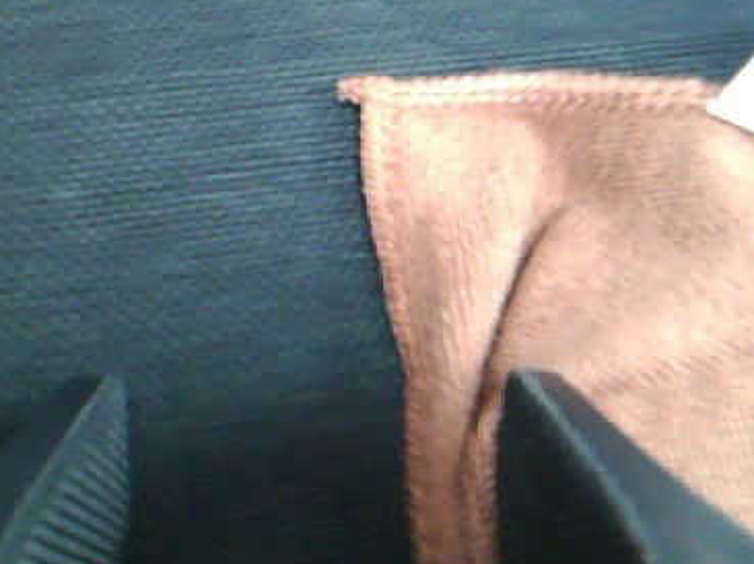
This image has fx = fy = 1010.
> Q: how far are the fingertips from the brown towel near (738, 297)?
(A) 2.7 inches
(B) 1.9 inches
A
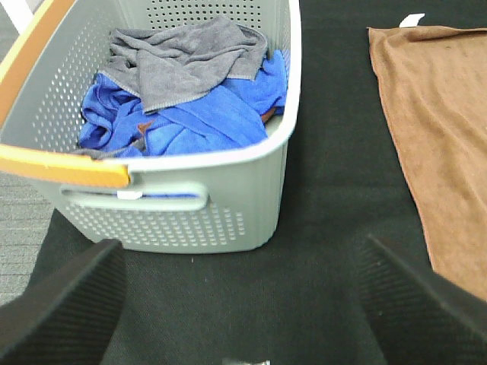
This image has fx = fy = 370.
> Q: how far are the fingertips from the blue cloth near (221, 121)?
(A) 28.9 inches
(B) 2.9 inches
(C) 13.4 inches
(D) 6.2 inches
C
